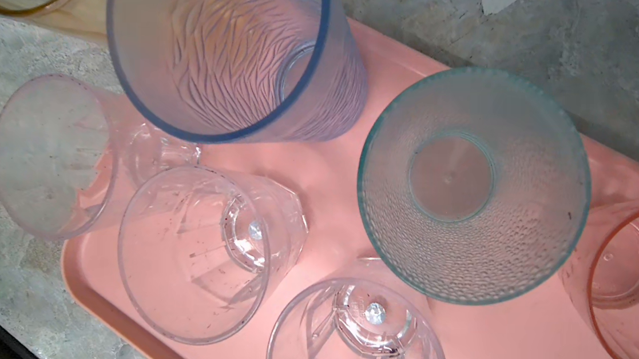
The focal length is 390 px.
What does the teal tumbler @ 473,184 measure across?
roughly 3.1 inches
